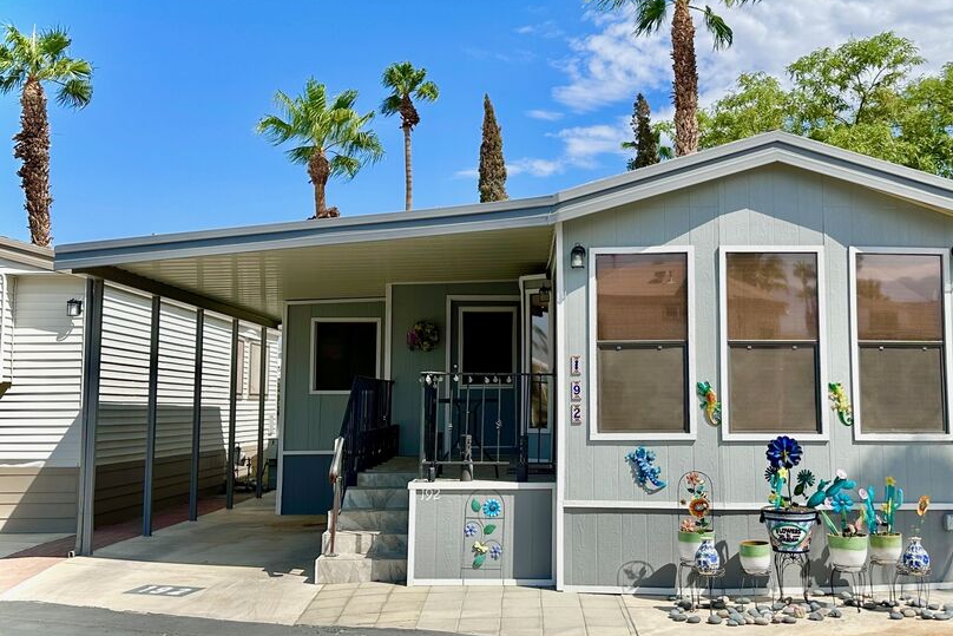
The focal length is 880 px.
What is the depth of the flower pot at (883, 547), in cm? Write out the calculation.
Opposite edges: (868, 549), (902, 549)
Real size ≈ 25.7 cm
Apparent size = 902 - 868 = 34 px
Distance from the camera = focal length * real size / apparent size = 880 * 25.7 / 34 = 665.2 cm
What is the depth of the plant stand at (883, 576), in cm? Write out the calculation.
Opposite edges: (886, 560), (886, 601)
Real size ≈ 32.0 cm
Apparent size = 601 - 560 = 41 px
Distance from the camera = focal length * real size / apparent size = 880 * 32.0 / 41 = 686.8 cm
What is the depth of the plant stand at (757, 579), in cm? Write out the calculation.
Opposite edges: (771, 562), (771, 601)
Real size ≈ 30.2 cm
Apparent size = 601 - 562 = 39 px
Distance from the camera = focal length * real size / apparent size = 880 * 30.2 / 39 = 681.4 cm
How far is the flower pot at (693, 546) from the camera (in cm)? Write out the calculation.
Opposite edges: (677, 538), (714, 538)
Real size ≈ 27.5 cm
Apparent size = 714 - 677 = 37 px
Distance from the camera = focal length * real size / apparent size = 880 * 27.5 / 37 = 654.1 cm
